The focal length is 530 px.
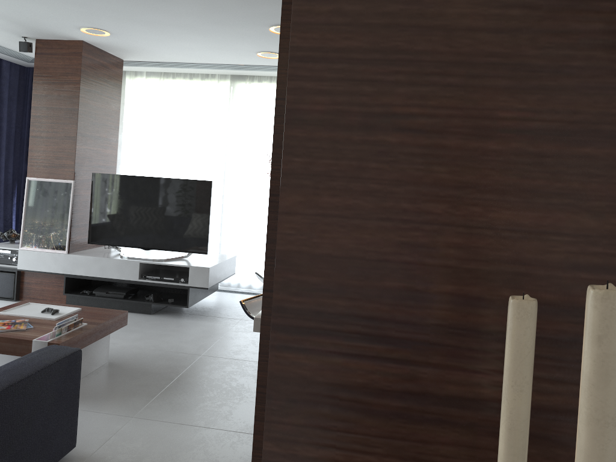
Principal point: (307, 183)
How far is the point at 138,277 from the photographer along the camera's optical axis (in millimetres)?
4936

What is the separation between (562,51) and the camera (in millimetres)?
460

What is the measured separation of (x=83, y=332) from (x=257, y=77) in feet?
12.7

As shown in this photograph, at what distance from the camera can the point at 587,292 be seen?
21 cm

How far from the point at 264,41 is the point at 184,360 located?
2.71 m

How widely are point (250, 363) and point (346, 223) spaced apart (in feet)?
11.9

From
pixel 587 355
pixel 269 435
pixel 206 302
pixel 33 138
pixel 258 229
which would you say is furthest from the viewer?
pixel 258 229

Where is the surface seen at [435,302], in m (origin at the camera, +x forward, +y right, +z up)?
(0.48, 0.11, -0.11)

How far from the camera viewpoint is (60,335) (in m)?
3.13

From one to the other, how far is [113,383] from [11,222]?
4.23 metres

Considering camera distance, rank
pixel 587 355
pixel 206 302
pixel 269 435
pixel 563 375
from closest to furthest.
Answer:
pixel 587 355 → pixel 563 375 → pixel 269 435 → pixel 206 302

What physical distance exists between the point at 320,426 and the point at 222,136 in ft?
20.1

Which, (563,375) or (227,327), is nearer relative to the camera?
(563,375)

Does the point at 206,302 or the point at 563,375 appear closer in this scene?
the point at 563,375

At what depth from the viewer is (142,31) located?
4.63 meters

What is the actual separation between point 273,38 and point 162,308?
2.81 m

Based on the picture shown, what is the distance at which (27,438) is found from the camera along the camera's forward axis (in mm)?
2132

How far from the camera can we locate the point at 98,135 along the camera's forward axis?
5.48 metres

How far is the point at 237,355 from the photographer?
13.1 ft

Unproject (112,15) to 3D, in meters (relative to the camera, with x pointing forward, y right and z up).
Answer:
(4.20, -1.54, 1.33)

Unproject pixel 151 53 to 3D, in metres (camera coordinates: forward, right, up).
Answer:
(5.48, -1.62, 1.34)

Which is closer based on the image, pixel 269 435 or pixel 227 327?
pixel 269 435

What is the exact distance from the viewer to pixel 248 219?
6.40 metres
